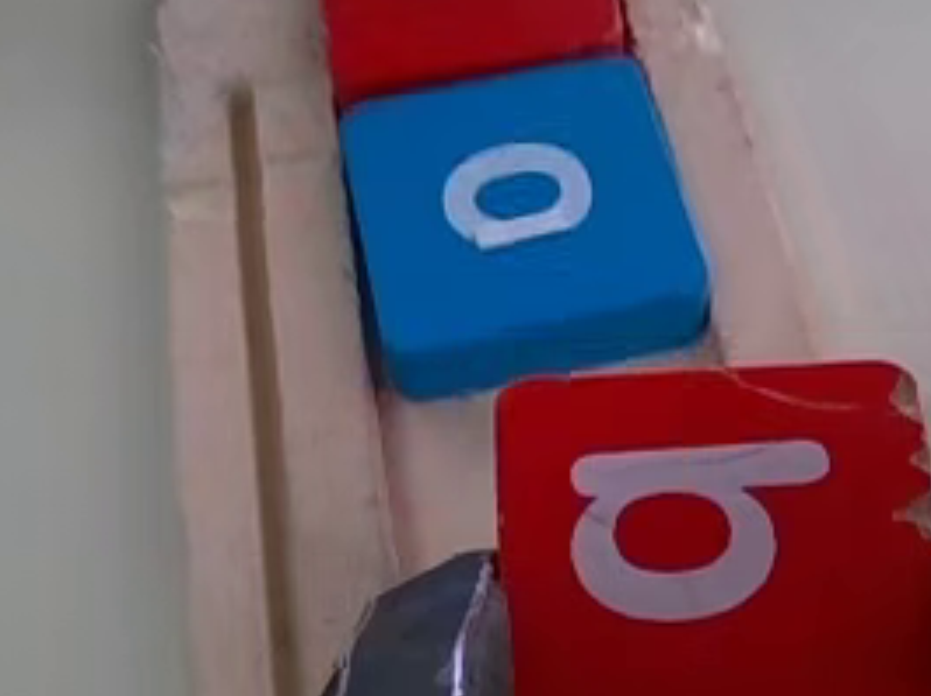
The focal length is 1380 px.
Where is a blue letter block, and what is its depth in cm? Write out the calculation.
Position in the image: (519, 211)
Edge pixels: (365, 257), (681, 193)
Size in the image = sqrt((681 - 365)**2 + (257 - 193)**2) = 322 px
Actual size ~ 3.2 cm
Depth = focal length * actual size / size in the image = 1380 * 3.2 / 322 = 13.7 cm
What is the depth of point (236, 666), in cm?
12.1
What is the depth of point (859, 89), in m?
0.155
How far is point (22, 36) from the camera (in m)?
0.162
